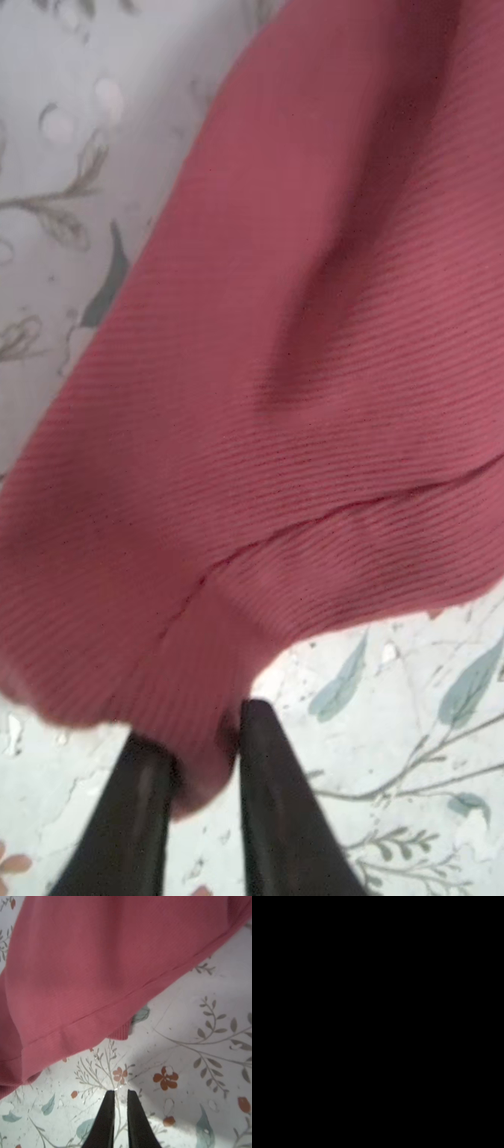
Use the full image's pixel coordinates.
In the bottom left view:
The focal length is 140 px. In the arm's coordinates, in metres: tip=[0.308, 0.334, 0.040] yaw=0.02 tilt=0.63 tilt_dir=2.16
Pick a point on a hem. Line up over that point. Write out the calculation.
Hem: pixel (109, 1019)
Going straight down, the gripper lands at: (128, 1087)
Gap right in the image: about -0.007 m
Gap up in the image: about 0.050 m
Image right, in the arm's axes = (cos(yaw), sin(yaw)) = (cos(0.02), sin(0.02)) = (1.000, 0.020)
Image up, in the arm's axes = (-sin(yaw), cos(yaw)) = (-0.020, 1.000)
Move = gap right * image right + gap up * image up = -0.007 * (1.000, 0.020) + 0.050 * (-0.020, 1.000) = (-0.008, 0.050) m
Goal = tip + move = (0.308, 0.334) + (-0.008, 0.050) = (0.300, 0.384) m
Distance to move = sqrt((-0.008)^2 + 0.050^2) = 0.051 m
Already lined up (within 0.02 m)? 0.051 >= 0.02, so no
